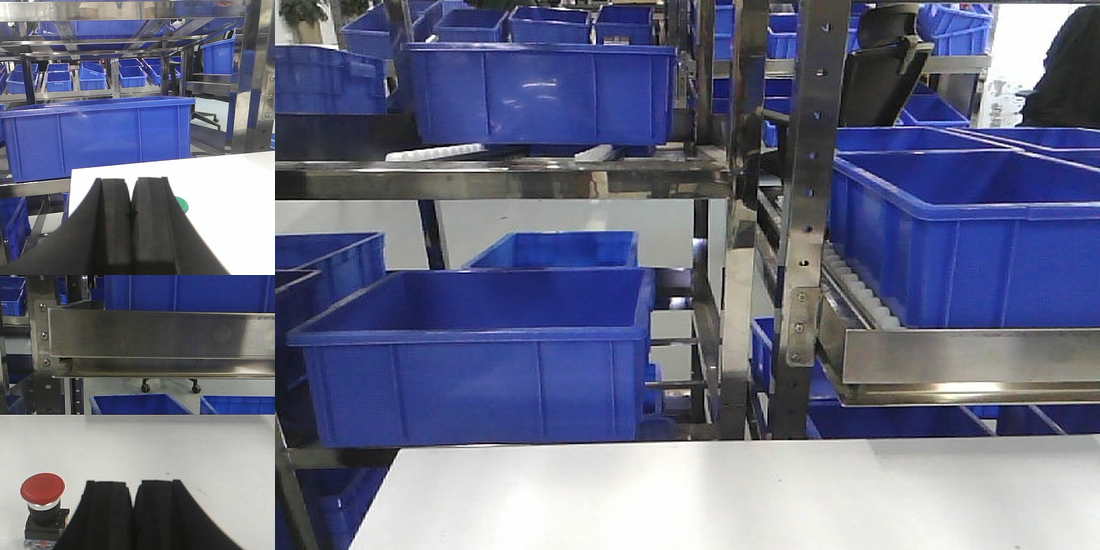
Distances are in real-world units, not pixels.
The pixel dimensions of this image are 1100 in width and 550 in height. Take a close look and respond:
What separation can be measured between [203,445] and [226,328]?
179 mm

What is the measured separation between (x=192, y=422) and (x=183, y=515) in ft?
1.69

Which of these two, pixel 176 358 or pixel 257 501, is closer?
pixel 257 501

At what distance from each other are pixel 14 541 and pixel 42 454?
0.15m

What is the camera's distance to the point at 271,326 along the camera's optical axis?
56.8cm

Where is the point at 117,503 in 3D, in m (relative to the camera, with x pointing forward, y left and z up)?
(0.097, 0.005, -0.023)

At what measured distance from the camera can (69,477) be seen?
0.46 m

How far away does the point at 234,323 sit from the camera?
56.4 cm

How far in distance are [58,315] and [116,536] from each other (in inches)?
19.59

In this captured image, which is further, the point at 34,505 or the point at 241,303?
the point at 241,303

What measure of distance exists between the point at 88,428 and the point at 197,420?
0.580 feet

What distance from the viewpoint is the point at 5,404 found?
700 mm

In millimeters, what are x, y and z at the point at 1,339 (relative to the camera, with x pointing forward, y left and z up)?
(667, 240, 130)

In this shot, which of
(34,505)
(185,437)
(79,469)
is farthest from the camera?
(185,437)

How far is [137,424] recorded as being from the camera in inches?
22.99

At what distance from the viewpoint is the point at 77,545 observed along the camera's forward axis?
0.08 meters

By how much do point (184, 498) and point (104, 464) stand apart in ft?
1.28

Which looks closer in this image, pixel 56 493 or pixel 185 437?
pixel 56 493

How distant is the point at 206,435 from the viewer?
56.7 centimetres

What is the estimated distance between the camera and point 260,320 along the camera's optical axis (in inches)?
22.19

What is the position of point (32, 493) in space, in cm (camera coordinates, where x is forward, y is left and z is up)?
(33.0, 9.2, -7.1)

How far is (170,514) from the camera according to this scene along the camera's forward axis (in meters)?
0.10

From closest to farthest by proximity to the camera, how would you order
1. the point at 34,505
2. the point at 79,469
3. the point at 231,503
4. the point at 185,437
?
1. the point at 34,505
2. the point at 231,503
3. the point at 79,469
4. the point at 185,437
